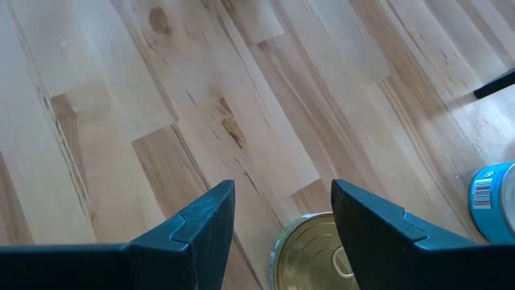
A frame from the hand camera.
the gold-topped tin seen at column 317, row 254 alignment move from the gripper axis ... 2.8 centimeters to the right, then 8.2 centimeters down
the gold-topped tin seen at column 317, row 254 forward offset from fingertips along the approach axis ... 5.1 centimeters
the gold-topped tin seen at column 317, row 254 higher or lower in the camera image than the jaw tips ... lower
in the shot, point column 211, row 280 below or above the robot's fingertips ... below
